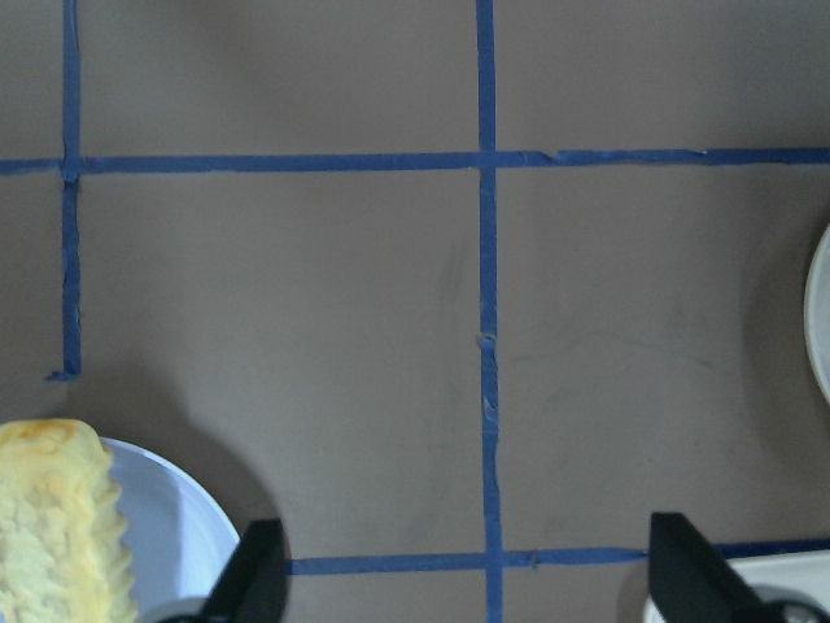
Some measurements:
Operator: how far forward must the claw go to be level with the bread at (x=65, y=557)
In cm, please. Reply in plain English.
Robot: Projected onto the approach axis, the distance from the fingertips to the bread at (x=65, y=557) comes to 12.7 cm.
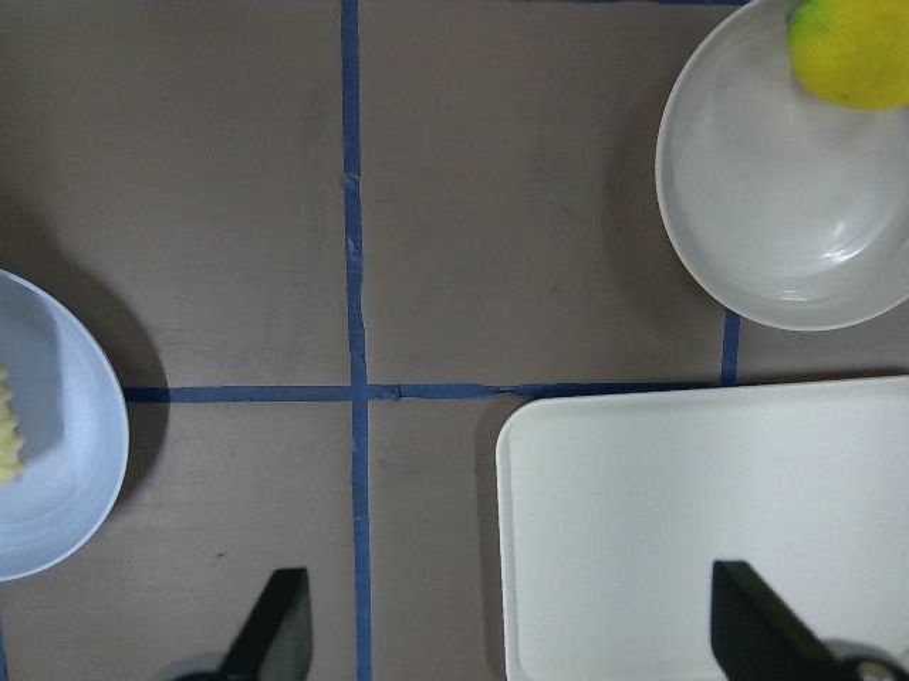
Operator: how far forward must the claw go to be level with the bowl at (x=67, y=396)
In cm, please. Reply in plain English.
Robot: Projected onto the approach axis, the distance from the fingertips to the bowl at (x=67, y=396) comes to 25.1 cm.
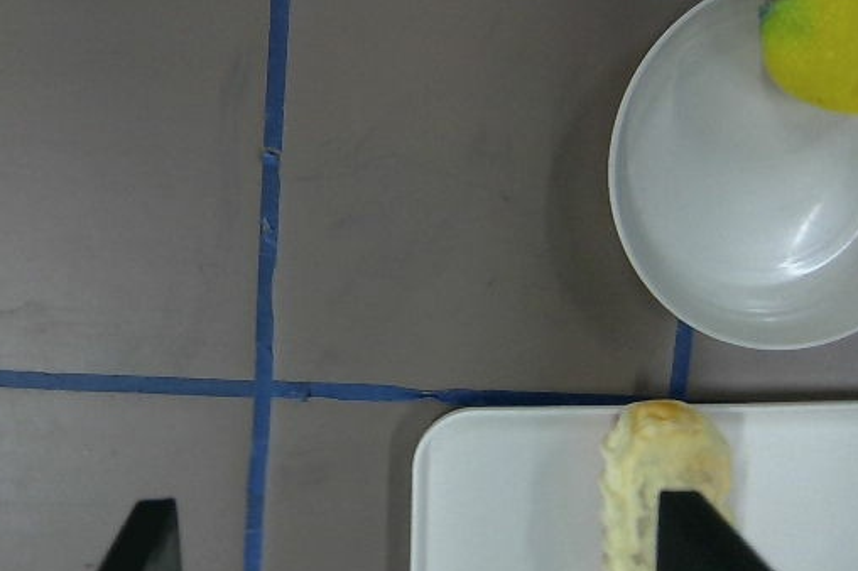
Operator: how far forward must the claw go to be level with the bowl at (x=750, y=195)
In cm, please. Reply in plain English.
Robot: Projected onto the approach axis, the distance from the fingertips to the bowl at (x=750, y=195) comes to 28.7 cm.
